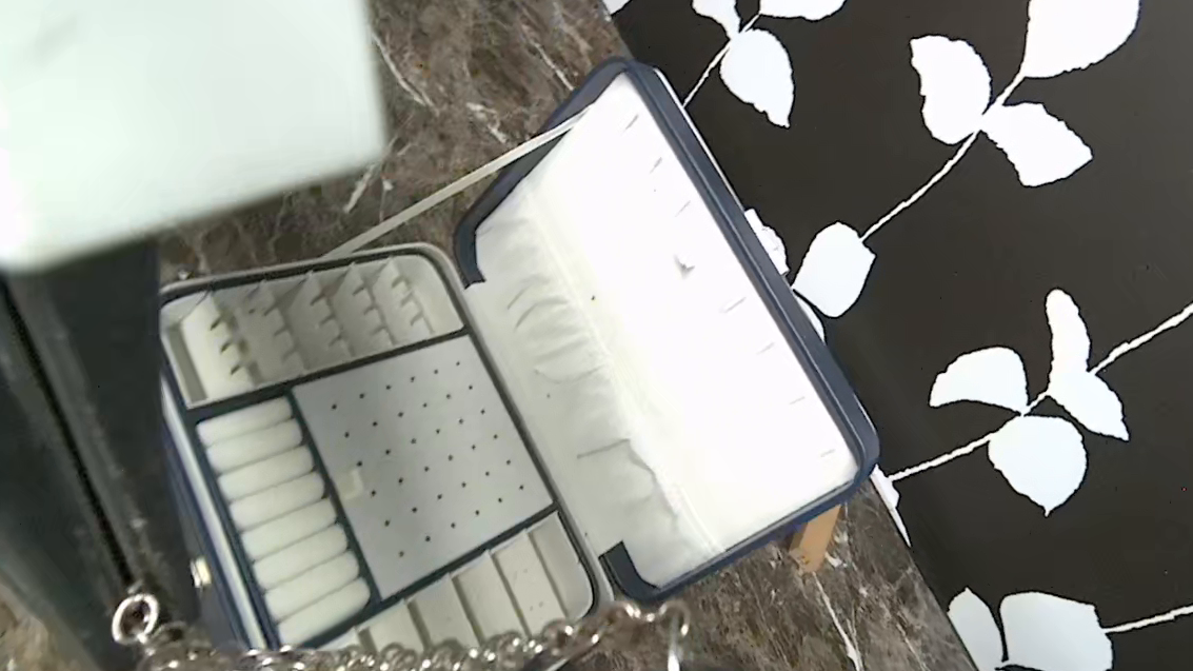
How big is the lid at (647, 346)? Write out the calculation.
Real size ≈ 23.8 cm
Opposite edges: (535, 154), (762, 542)
Apparent size = √((762 - 535)² + (542 - 154)²) = 450 px
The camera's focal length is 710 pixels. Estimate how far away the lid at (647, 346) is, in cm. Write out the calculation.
Depth = focal length · real size / apparent size = 710 · 23.8 / 450 = 37.6 cm
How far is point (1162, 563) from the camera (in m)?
0.539
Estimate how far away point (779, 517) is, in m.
0.339
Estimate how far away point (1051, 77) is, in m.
0.540
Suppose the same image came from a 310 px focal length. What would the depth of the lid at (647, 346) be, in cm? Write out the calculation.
Depth = focal length · real size / apparent size = 310 · 23.8 / 450 = 16.4 cm
